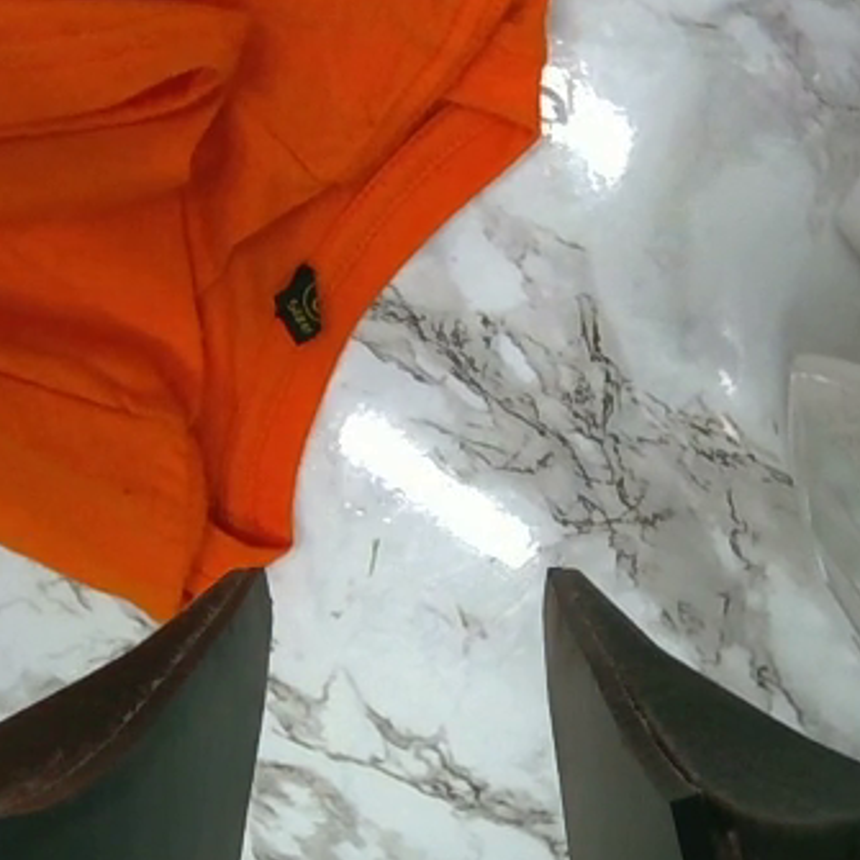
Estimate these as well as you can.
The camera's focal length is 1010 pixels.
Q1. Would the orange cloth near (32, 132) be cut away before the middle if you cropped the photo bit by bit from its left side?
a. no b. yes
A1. b. yes

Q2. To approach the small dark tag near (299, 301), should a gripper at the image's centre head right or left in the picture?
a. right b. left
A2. b. left

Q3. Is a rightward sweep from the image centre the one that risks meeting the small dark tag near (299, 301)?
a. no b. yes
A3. a. no

